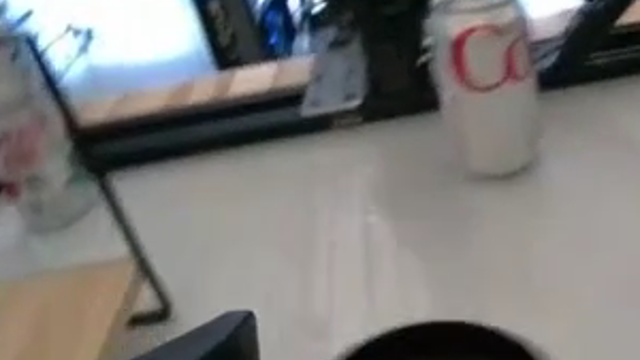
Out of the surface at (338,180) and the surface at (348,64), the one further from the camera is the surface at (348,64).
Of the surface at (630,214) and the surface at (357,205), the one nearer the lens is the surface at (630,214).
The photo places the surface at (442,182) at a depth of 49 cm.
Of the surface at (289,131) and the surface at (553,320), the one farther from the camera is the surface at (289,131).
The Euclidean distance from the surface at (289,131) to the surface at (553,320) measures 31 cm.
